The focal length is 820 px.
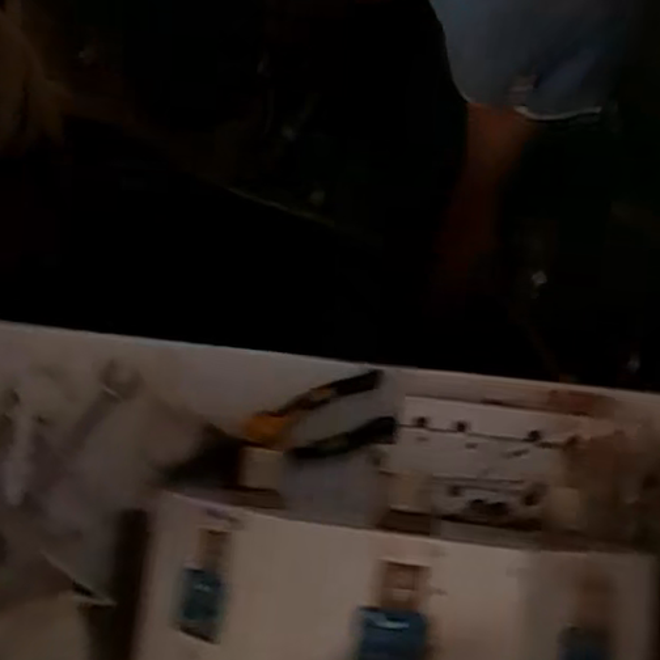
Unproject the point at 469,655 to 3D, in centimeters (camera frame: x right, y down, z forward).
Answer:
(8.7, 20.0, 52.0)

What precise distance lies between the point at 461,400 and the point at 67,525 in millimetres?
327

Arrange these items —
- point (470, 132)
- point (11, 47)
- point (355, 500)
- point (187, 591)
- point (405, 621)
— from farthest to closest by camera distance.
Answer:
point (470, 132) → point (11, 47) → point (355, 500) → point (187, 591) → point (405, 621)

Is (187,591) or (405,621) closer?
(405,621)

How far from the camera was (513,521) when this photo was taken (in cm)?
64.1

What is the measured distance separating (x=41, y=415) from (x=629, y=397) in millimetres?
476

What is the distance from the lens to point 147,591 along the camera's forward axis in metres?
0.61

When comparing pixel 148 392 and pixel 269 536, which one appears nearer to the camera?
pixel 269 536

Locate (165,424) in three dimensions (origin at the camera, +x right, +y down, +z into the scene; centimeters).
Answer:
(-13.2, 7.6, 68.7)

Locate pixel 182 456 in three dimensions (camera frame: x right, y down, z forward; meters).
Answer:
(-0.119, 0.102, 0.692)

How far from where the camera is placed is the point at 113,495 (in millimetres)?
694

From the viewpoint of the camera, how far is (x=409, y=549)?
0.53 m

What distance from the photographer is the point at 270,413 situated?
676 mm

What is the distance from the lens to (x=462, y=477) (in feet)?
2.15

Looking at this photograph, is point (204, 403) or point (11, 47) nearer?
point (204, 403)

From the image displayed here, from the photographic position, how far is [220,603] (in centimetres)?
55.3

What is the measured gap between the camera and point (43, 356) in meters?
0.70

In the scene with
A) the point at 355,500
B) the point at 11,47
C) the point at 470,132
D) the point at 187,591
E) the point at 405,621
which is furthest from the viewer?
the point at 470,132

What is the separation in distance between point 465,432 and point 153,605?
0.26m

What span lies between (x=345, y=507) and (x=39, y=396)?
26.2 cm

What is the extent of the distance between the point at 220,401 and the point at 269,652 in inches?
8.26

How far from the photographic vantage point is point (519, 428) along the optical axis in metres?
0.66

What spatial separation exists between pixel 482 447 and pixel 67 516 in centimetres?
33.2
